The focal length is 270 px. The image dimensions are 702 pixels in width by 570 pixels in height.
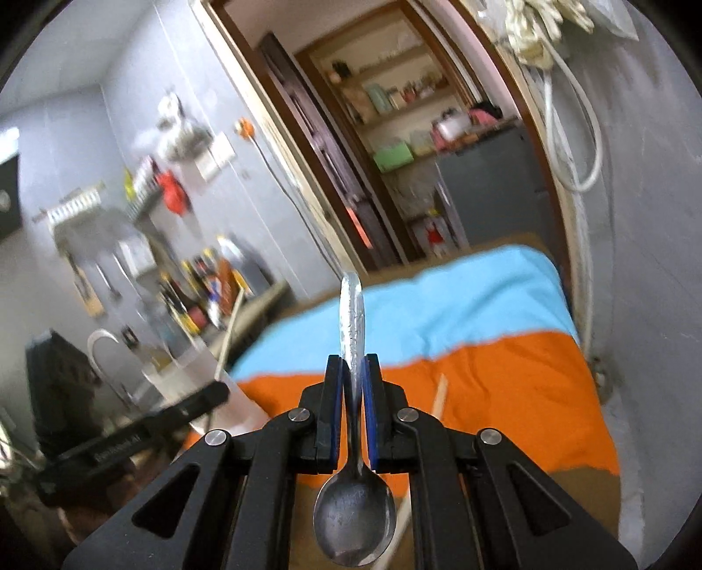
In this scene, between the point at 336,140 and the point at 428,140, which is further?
the point at 428,140

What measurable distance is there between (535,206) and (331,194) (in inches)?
32.75

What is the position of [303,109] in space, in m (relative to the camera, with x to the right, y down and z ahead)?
(-0.253, -1.042, 1.259)

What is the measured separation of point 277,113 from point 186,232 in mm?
612

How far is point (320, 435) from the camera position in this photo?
0.07 m

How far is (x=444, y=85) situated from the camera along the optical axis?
1.40 meters

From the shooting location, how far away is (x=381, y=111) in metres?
1.61

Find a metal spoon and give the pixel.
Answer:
[353, 517]

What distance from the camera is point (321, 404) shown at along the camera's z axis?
0.276 feet

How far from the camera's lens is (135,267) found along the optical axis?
844 millimetres

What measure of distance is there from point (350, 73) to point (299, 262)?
165.4 cm

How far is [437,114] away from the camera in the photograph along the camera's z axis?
1552mm

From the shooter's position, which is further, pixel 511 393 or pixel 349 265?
pixel 349 265

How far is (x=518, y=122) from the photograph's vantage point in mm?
774

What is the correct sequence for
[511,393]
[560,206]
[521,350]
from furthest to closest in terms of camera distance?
1. [560,206]
2. [521,350]
3. [511,393]

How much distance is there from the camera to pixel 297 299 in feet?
3.16

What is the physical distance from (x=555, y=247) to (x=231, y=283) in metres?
1.32

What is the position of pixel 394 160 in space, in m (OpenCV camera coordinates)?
(0.319, -0.906, 1.671)
